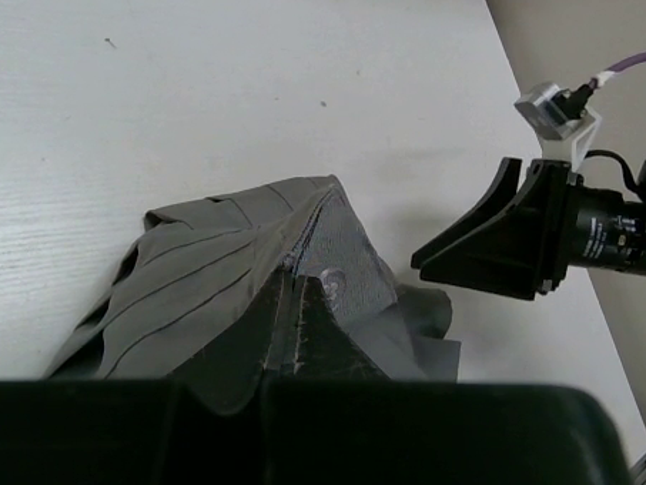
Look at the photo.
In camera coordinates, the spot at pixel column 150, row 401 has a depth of 4 centimetres.
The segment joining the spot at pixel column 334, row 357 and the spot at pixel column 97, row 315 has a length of 31 centimetres.
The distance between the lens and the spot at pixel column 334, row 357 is 9 centimetres.
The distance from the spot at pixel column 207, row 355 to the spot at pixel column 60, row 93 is 36 centimetres.
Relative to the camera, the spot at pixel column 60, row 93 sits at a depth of 38 centimetres.
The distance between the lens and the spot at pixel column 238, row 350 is 9 centimetres.
